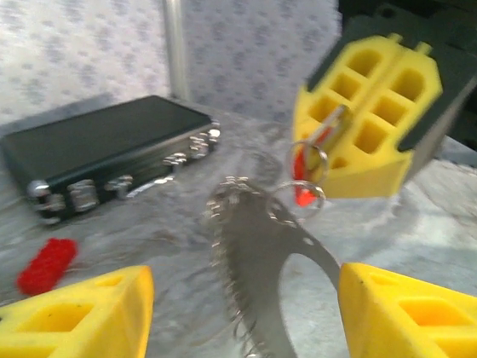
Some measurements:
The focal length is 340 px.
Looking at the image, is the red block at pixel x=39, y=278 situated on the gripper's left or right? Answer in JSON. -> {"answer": "left"}
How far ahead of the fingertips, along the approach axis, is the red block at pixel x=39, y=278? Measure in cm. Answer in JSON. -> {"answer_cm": 18.3}
